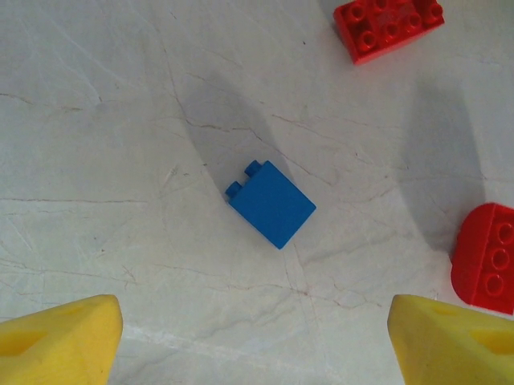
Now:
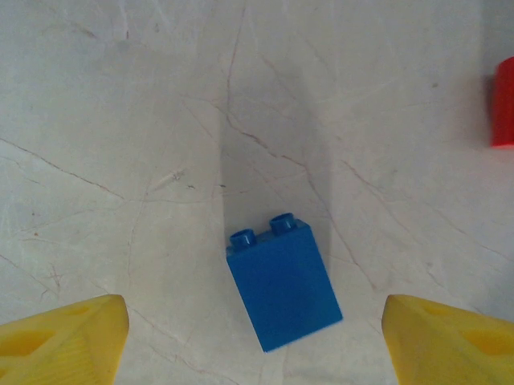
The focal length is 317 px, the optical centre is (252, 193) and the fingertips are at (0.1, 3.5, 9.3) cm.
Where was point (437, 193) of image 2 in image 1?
[338, 108]
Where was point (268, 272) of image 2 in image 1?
[258, 199]
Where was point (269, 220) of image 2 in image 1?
[244, 171]
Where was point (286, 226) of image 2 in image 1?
[255, 168]
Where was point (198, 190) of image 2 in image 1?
[191, 174]
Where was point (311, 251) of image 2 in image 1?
[278, 176]
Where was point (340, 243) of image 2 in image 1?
[295, 166]
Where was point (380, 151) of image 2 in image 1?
[291, 98]
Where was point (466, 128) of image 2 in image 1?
[336, 61]
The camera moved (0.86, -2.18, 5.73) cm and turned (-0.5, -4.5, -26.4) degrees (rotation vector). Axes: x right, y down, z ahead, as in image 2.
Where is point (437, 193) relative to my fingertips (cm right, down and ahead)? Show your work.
In image 1: (338, 108)
Lens distortion: small
Without the rotation = (338, 108) rotated by (0.5, 4.5, 26.4) degrees = (395, 157)
Disparity in x = 395 - 437 = -42 px
Pixels from centre = 395 - 252 = 143 px
Depth = (focal length * move right - pixels from centre * move ahead) / disparity = (317 * 0.86 - 143 * 5.73) / (-42) = (272.62 - 819.39) / (-42) = -546.77 / (-42) = 13.0 cm
Right of the camera = (x - centre x) * depth / focal length = (437 - 252) * 13.0 / 317 = 7.6 cm
Down from the camera = (y - centre y) * depth / focal length = (193 - 193) * 13.0 / 317 = 0.0 cm
From the fingertips = (right, down, depth) - fingertips = (7.6, 0.0, 13.0) - (0.1, 3.5, 9.3) = (7.5, -3.5, 3.7) cm
Between the fingers? no
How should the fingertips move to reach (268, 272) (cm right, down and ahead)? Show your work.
In image 1: (258, 199)
Lens distortion: small
Without the rotation = (258, 199) rotated by (0.5, 4.5, 26.4) degrees = (279, 204)
Disparity in y = 204 - 272 = -68 px
Pixels from centre = 204 - 193 = 11 px
Depth = (focal length * move down - pixels from centre * move ahead) / disparity = (317 * (-2.18) - 11 * 5.73) / (-68) = (-691.06 - 63.03) / (-68) = -754.09 / (-68) = 11.1 cm
Right of the camera = (x - centre x) * depth / focal length = (268 - 252) * 11.1 / 317 = 0.6 cm
Down from the camera = (y - centre y) * depth / focal length = (272 - 193) * 11.1 / 317 = 2.8 cm
From the fingertips = (right, down, depth) - fingertips = (0.6, 2.8, 11.1) - (0.1, 3.5, 9.3) = (0.5, -0.7, 1.8) cm
Between the fingers? no
